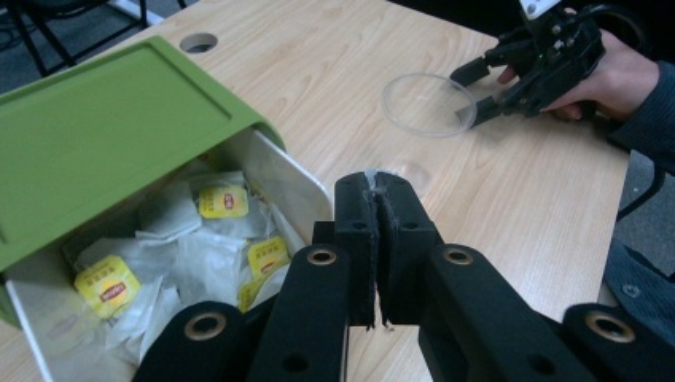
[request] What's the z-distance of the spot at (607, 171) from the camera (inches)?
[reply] approximately 13.3 in
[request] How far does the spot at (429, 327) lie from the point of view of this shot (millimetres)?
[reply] approximately 78 mm
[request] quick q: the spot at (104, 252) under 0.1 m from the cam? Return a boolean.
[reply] false
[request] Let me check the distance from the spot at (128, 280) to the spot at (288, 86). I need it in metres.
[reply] approximately 0.280 m
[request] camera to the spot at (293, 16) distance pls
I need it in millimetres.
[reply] approximately 502 mm
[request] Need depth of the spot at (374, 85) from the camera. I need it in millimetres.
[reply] approximately 413 mm
